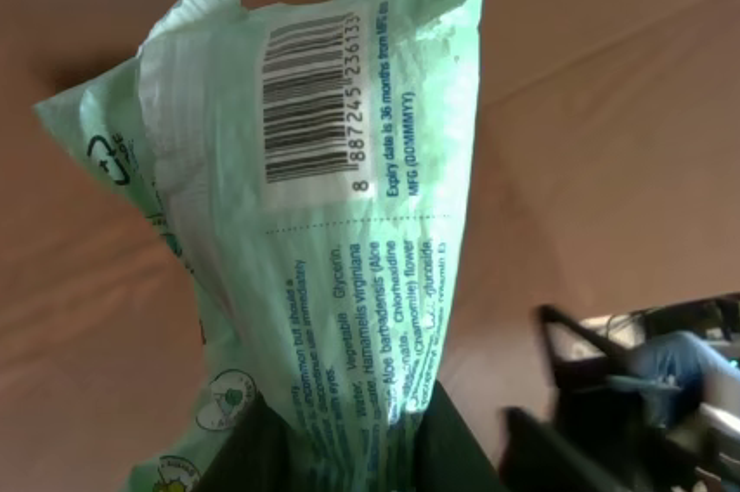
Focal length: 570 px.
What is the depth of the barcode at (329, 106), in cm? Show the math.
Physical span: about 1.4 cm
Opposite edges: (262, 110), (366, 105)
Apparent span = sqrt((366 - 262)^2 + (110 - 105)^2) = 104 px
Distance from the camera = focal length * physical span / apparent span = 570 * 1.4 / 104 = 7.7 cm
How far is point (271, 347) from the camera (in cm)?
7.5
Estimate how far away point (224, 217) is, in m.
0.075
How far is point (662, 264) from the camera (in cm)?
88.5
